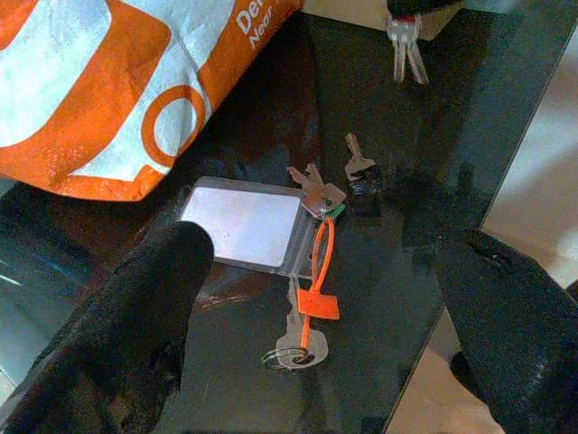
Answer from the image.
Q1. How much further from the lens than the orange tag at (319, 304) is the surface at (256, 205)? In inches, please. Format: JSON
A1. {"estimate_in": 2.0}

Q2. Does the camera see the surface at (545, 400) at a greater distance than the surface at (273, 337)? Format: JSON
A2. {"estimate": false}

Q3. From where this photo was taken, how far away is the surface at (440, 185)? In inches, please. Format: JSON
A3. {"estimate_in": 9.4}

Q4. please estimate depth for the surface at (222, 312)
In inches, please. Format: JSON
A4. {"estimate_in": 8.8}

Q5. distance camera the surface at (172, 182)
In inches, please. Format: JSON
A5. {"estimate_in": 11.3}

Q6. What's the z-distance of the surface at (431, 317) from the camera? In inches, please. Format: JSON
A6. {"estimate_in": 8.0}

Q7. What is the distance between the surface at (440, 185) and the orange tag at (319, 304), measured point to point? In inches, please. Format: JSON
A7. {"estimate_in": 4.4}

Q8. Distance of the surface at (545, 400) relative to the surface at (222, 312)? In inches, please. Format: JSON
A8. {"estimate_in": 7.3}

